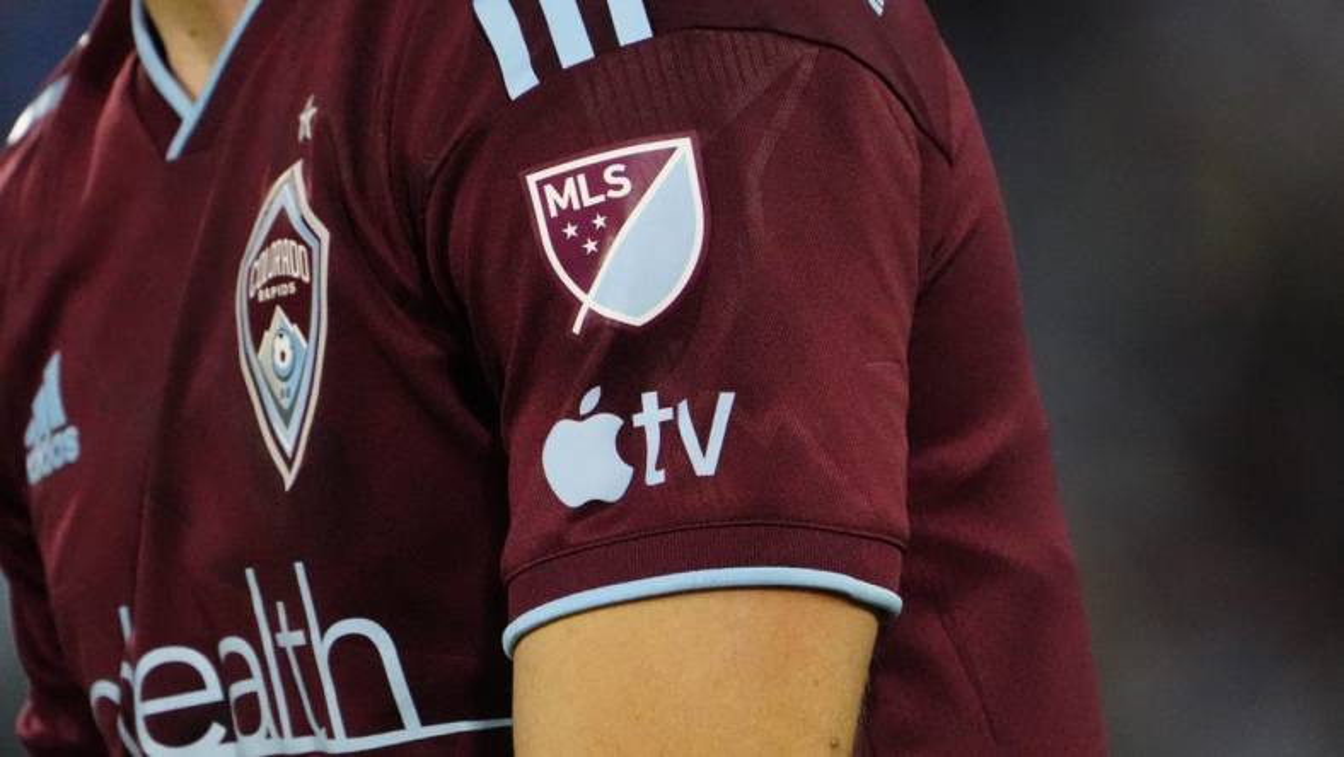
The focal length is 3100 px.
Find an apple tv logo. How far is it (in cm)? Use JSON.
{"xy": [601, 459], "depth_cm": 110.7}
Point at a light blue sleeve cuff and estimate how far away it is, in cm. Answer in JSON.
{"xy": [698, 585], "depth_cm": 108.6}
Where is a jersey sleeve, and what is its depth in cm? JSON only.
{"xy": [693, 323], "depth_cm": 110.3}
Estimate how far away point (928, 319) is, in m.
1.222
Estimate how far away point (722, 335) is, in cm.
109.9
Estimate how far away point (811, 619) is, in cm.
109.1
